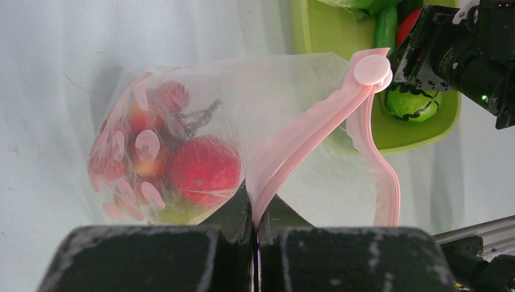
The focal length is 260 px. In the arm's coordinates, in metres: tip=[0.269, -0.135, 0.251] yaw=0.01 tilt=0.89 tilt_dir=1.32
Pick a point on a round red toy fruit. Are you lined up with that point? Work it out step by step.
Round red toy fruit: pixel (199, 176)
Where the gripper would land if lowered vertically: (206, 156)
Error right in the image ≈ -0.019 m
Error up in the image ≈ -0.016 m
Image right, in the arm's axes = (cos(yaw), sin(yaw)) = (cos(0.01), sin(0.01)) = (1.000, 0.010)
Image up, in the arm's axes = (-sin(yaw), cos(yaw)) = (-0.010, 1.000)
Move = error right × image right + error up × image up = -0.019 × (1.000, 0.010) + (-0.016) × (-0.010, 1.000) = (-0.019, -0.016) m
New position = tip + move = (0.269, -0.135) + (-0.019, -0.016) = (0.250, -0.151) m
Length of the move = √((-0.019)² + (-0.016)²) = 0.025 m
Lined up (within 0.02 m)? 0.025 ≥ 0.02, so no
